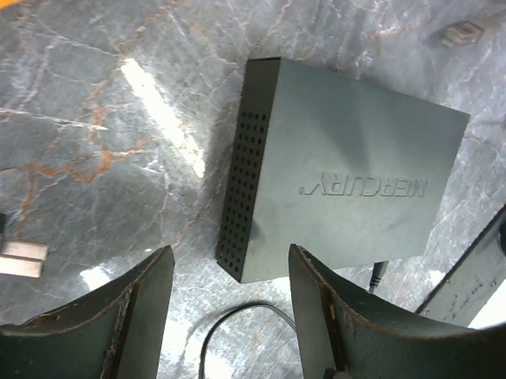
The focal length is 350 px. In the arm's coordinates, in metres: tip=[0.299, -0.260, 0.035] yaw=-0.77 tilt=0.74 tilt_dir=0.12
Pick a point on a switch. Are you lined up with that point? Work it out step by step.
Switch: pixel (352, 175)
Where the gripper would land, going straight down: (203, 234)
Error right in the image: about 0.074 m
Error up in the image: about 0.026 m
Image right, in the arm's axes = (cos(yaw), sin(yaw)) = (cos(-0.77), sin(-0.77)) = (0.718, -0.696)
Image up, in the arm's axes = (-sin(yaw), cos(yaw)) = (0.696, 0.718)
Move = error right * image right + error up * image up = 0.074 * (0.718, -0.696) + 0.026 * (0.696, 0.718) = (0.071, -0.033) m
New position = tip + move = (0.299, -0.260) + (0.071, -0.033) = (0.370, -0.293) m
Length of the move = sqrt(0.071^2 + (-0.033)^2) = 0.078 m
Lined up (within 0.02 m)? 0.078 >= 0.02, so no
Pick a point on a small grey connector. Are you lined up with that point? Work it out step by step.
Small grey connector: pixel (461, 33)
Where the gripper would land, going straight down: (203, 234)
Error right in the image: about 0.193 m
Error up in the image: about 0.105 m
Image right, in the arm's axes = (cos(yaw), sin(yaw)) = (cos(-0.77), sin(-0.77)) = (0.718, -0.696)
Image up, in the arm's axes = (-sin(yaw), cos(yaw)) = (0.696, 0.718)
Move = error right * image right + error up * image up = 0.193 * (0.718, -0.696) + 0.105 * (0.696, 0.718) = (0.212, -0.059) m
New position = tip + move = (0.299, -0.260) + (0.212, -0.059) = (0.511, -0.319) m
Length of the move = sqrt(0.212^2 + (-0.059)^2) = 0.220 m
Lined up (within 0.02 m)? 0.220 >= 0.02, so no
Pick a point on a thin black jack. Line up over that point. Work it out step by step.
Thin black jack: pixel (375, 276)
Where the gripper would land, going straight down: (203, 234)
Error right in the image: about 0.143 m
Error up in the image: about -0.065 m
Image right, in the arm's axes = (cos(yaw), sin(yaw)) = (cos(-0.77), sin(-0.77)) = (0.718, -0.696)
Image up, in the arm's axes = (-sin(yaw), cos(yaw)) = (0.696, 0.718)
Move = error right * image right + error up * image up = 0.143 * (0.718, -0.696) + (-0.065) * (0.696, 0.718) = (0.057, -0.146) m
New position = tip + move = (0.299, -0.260) + (0.057, -0.146) = (0.356, -0.406) m
Length of the move = sqrt(0.057^2 + (-0.146)^2) = 0.157 m
Already lined up (within 0.02 m)? 0.157 >= 0.02, so no
